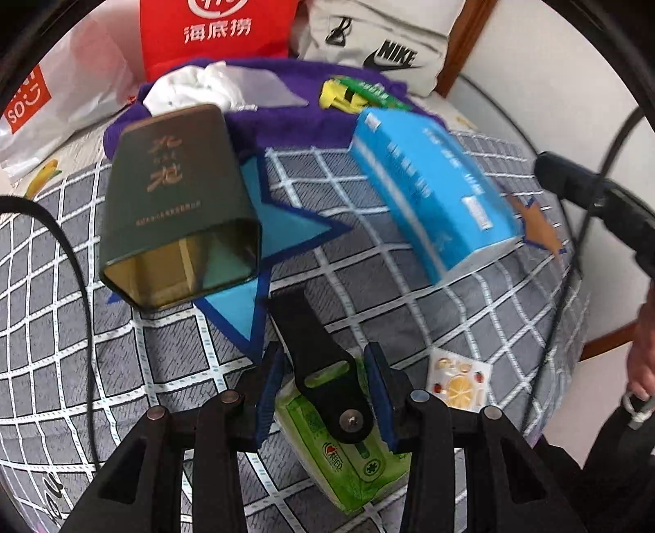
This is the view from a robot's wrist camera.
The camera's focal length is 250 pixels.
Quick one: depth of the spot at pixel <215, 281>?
5.4 in
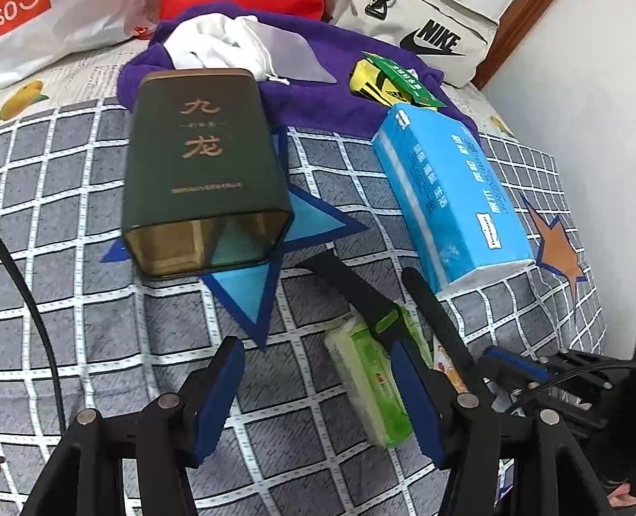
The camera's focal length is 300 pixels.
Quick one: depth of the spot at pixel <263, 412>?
5.6 in
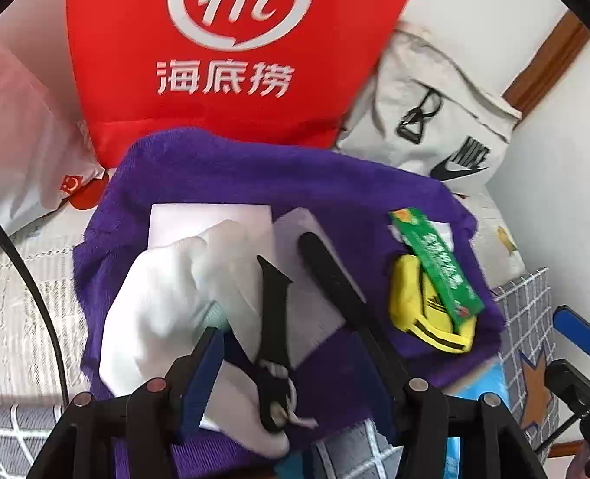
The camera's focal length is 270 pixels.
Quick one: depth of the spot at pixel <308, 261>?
7.7 in
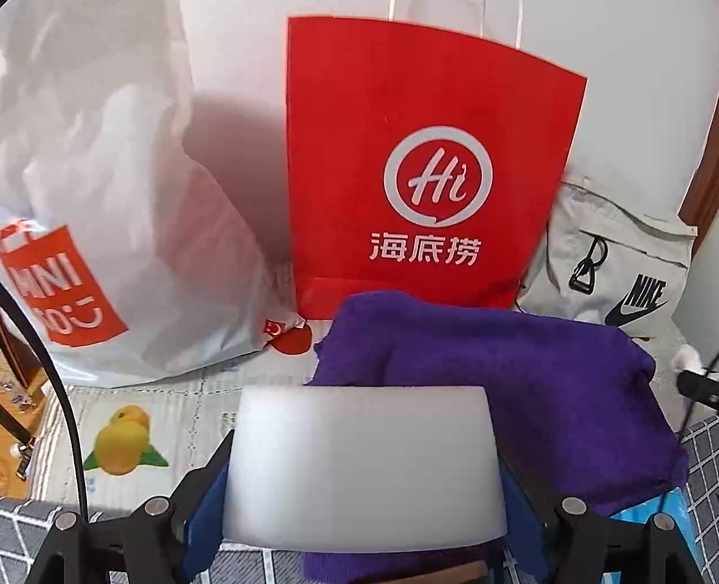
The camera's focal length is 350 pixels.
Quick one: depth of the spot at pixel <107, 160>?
5.4 in
